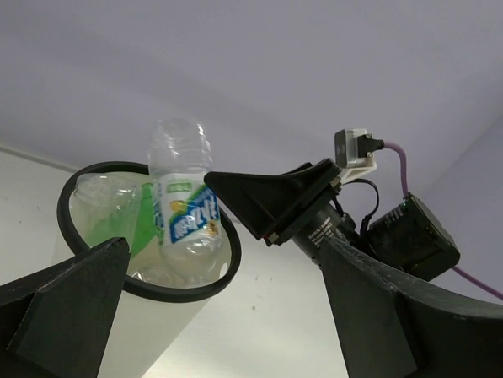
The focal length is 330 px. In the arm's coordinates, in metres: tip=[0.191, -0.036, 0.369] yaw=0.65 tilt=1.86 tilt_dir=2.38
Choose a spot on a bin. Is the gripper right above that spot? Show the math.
Bin: pixel (153, 314)
Spot straight below the gripper: below the image
Gap right in the image: about 0.014 m
Gap up in the image: about 0.103 m
Image right, in the arm's axes = (cos(yaw), sin(yaw)) = (cos(0.65), sin(0.65)) = (0.796, 0.605)
Image up, in the arm's axes = (-sin(yaw), cos(yaw)) = (-0.605, 0.796)
Move = gap right * image right + gap up * image up = 0.014 * (0.796, 0.605) + 0.103 * (-0.605, 0.796) = (-0.051, 0.090) m
New position = tip + move = (0.191, -0.036) + (-0.051, 0.090) = (0.140, 0.054) m
Length of the move = sqrt((-0.051)^2 + 0.090^2) = 0.103 m
Lined up (within 0.02 m)? 0.103 >= 0.02, so no
